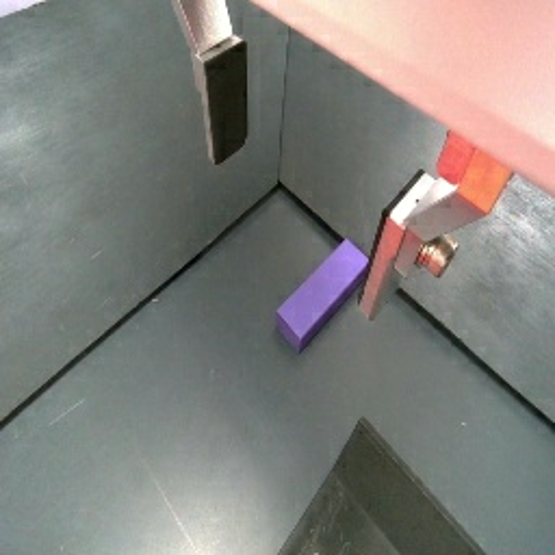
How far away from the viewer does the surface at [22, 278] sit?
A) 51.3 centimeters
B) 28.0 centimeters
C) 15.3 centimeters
B
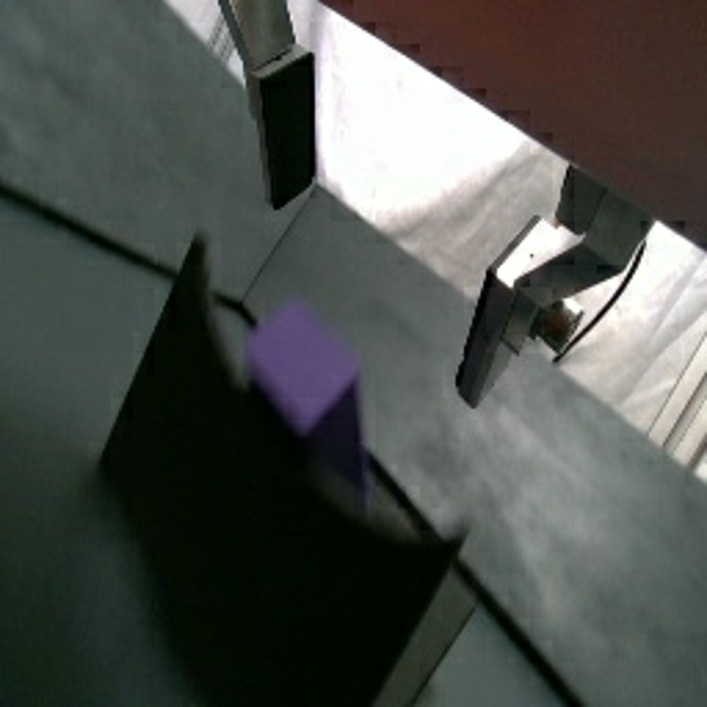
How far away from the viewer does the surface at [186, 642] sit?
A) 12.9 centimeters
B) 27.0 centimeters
A
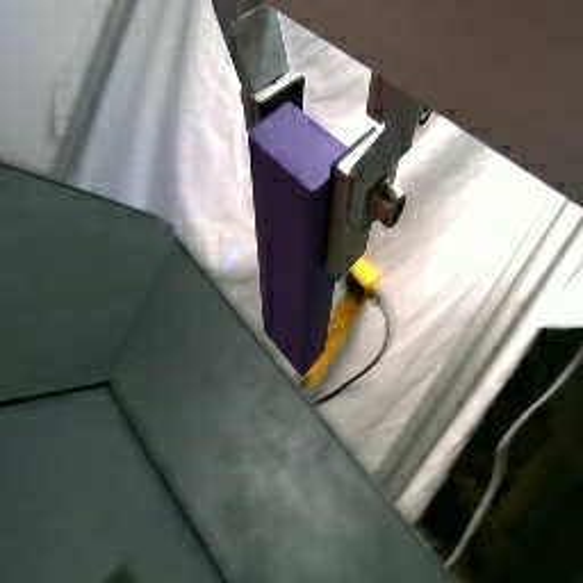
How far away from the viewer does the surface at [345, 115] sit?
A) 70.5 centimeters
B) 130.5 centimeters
A
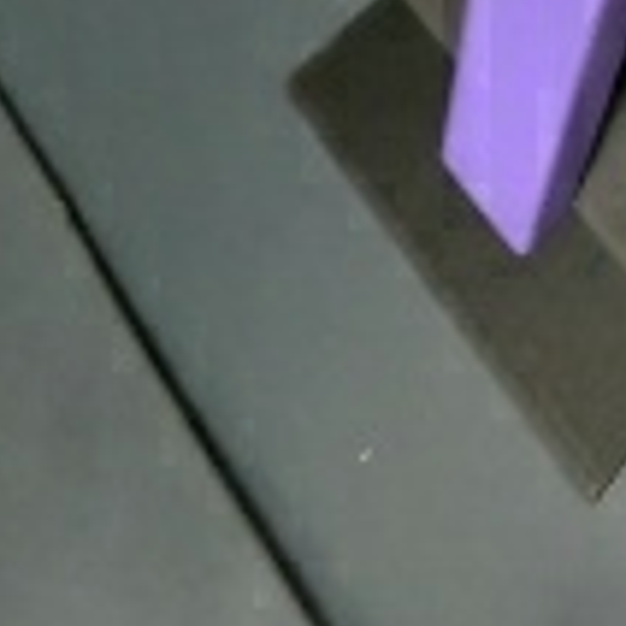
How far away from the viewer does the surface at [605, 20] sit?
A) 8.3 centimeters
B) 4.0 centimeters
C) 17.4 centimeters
C
